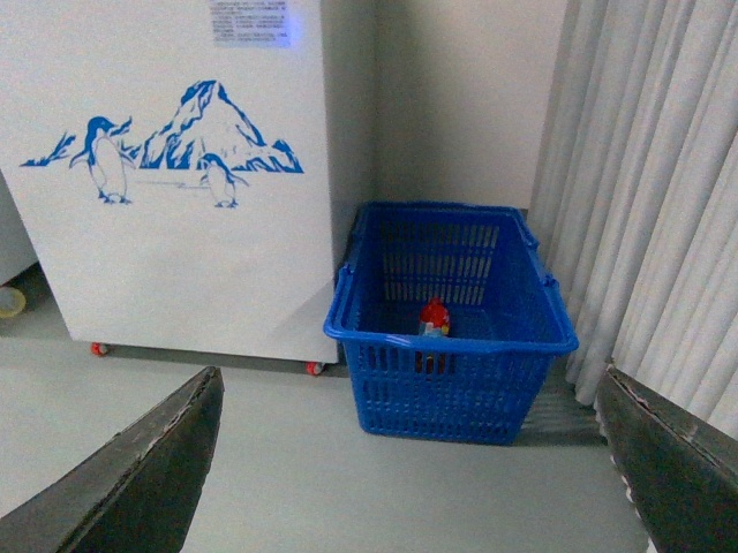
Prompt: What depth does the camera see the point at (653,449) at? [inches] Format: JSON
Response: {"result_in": 3.3}

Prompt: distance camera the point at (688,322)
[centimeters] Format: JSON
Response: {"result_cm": 53.9}

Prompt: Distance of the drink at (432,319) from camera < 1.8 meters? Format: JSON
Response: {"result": true}

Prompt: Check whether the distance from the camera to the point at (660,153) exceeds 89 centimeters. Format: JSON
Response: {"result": false}

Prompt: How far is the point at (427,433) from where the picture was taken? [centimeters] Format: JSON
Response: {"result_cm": 77.7}

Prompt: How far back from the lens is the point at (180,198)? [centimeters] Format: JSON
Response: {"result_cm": 70.8}

